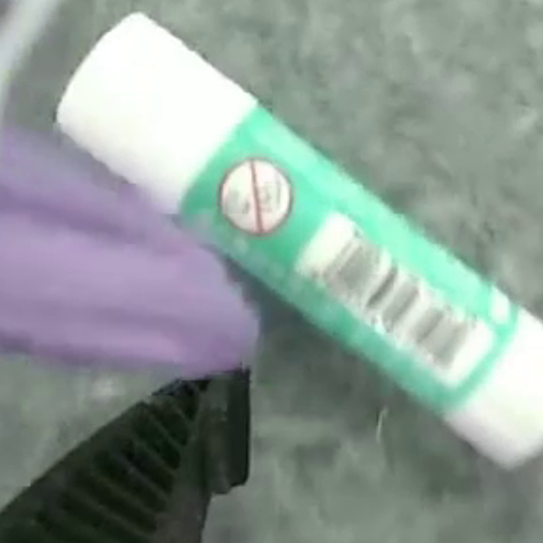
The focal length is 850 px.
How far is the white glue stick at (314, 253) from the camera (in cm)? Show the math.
True size ≈ 1.9 cm
Edge pixels: (282, 297), (364, 188)
Apparent size = √((364 − 282)² + (297 − 188)²) = 136 px
Distance from the camera = focal length × true size / apparent size = 850 × 1.9 / 136 = 11.9 cm
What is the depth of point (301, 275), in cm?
11.6
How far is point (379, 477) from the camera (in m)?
0.134
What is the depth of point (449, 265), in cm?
11.9
